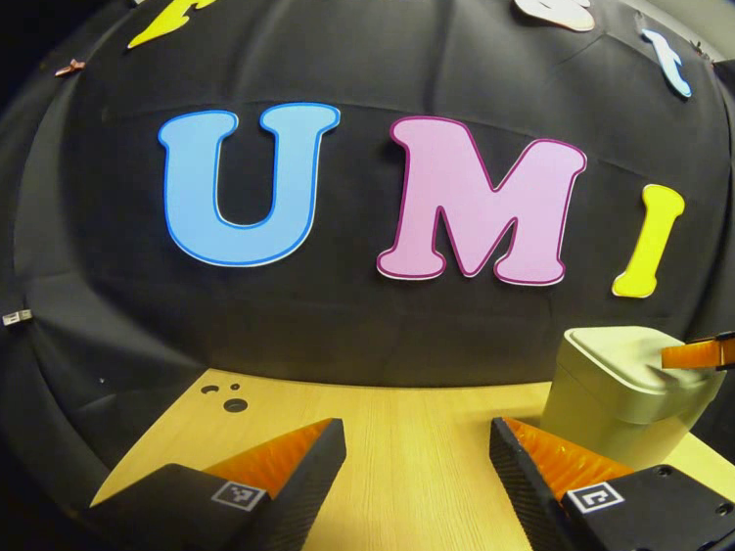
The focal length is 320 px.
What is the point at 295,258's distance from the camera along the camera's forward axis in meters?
0.53

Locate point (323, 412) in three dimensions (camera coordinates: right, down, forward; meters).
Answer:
(-0.097, 0.308, 0.570)

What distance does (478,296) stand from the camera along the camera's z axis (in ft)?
1.80

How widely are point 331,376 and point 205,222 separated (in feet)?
1.43

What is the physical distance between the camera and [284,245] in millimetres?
509

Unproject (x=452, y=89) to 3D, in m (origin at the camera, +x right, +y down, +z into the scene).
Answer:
(0.129, -0.362, 0.430)

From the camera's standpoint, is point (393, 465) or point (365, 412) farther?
point (365, 412)

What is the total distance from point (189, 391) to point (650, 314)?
1.12 m

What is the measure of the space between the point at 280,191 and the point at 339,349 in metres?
0.36

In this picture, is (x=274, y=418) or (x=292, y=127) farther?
(x=274, y=418)

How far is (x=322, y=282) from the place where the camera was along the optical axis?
54.3cm

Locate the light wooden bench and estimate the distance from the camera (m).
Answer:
(416,471), 0.406 m

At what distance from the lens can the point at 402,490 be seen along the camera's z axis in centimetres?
36.3

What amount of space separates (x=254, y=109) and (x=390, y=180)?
0.28m

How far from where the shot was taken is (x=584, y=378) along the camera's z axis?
0.29 meters

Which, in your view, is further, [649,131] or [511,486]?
[649,131]

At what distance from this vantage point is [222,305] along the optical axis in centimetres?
56.8

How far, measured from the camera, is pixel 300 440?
122 mm
